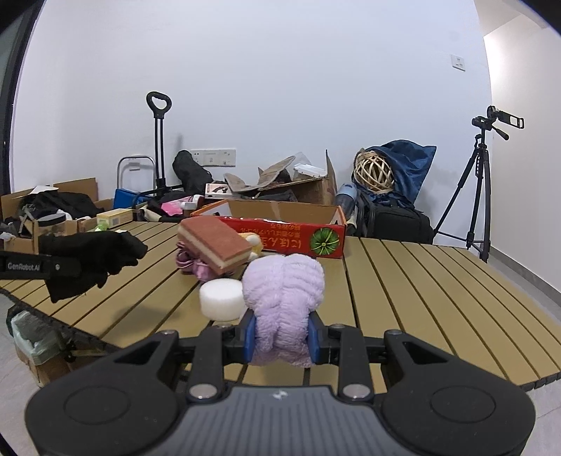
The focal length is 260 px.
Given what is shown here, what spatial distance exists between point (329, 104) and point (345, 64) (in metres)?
0.248

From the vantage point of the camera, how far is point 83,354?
0.394m

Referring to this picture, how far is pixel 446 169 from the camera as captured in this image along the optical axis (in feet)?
3.669

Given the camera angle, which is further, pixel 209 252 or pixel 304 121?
pixel 304 121

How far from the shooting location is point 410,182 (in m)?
0.959

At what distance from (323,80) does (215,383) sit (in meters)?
1.352

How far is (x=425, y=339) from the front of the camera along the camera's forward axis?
275mm

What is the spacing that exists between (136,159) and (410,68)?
1.600 metres

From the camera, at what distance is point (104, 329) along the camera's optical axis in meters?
0.259

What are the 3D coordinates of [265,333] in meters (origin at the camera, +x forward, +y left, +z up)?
(0.121, 0.008, -0.038)

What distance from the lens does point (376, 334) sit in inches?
11.48

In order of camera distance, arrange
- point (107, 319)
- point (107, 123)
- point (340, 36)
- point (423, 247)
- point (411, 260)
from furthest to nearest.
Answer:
1. point (107, 123)
2. point (340, 36)
3. point (423, 247)
4. point (411, 260)
5. point (107, 319)

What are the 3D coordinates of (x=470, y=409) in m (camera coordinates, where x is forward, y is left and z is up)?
(0.039, -0.043, -0.036)

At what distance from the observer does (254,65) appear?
3.510 ft

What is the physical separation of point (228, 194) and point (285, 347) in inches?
34.13

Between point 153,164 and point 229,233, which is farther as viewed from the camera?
point 153,164

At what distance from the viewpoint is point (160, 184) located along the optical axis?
106.3cm

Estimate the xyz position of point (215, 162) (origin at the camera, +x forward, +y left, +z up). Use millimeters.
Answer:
(1265, 345, 470)

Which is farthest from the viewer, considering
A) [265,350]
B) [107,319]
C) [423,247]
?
[423,247]

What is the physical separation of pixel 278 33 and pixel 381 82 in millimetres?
588

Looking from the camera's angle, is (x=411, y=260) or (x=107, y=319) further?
(x=411, y=260)

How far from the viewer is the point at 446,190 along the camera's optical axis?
1.154 meters

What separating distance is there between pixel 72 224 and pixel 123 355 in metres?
1.031
